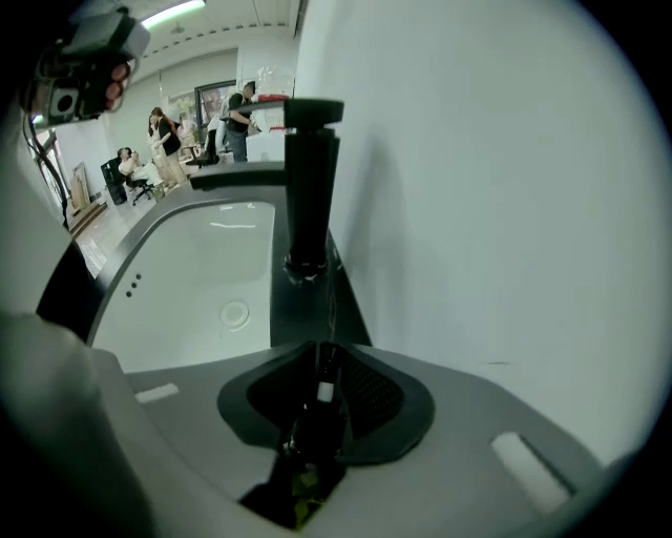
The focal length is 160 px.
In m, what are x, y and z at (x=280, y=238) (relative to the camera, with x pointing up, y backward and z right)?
(0.050, -0.263, -0.095)

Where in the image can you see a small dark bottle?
(315, 415)

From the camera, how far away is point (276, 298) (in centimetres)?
18.4

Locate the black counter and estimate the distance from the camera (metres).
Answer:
(315,306), 0.185 metres

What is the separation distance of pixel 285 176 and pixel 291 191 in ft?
0.055

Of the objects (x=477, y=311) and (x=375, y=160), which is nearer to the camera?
(x=477, y=311)

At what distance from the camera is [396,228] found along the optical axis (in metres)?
0.117

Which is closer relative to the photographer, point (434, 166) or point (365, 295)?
point (434, 166)

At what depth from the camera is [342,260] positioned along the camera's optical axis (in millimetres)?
236

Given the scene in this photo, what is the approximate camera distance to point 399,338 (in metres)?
0.121

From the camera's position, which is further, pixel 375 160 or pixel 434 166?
pixel 375 160

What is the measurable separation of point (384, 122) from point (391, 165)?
0.043 metres

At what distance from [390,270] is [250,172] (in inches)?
6.42

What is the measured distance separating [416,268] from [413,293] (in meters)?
0.018

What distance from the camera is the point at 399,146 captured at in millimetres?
97

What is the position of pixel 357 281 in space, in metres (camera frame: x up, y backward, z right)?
(-0.017, -0.193, 0.026)

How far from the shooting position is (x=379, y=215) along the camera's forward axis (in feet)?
0.448

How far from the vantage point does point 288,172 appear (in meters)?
0.135

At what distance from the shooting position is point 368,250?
0.163 m

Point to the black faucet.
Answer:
[310, 189]
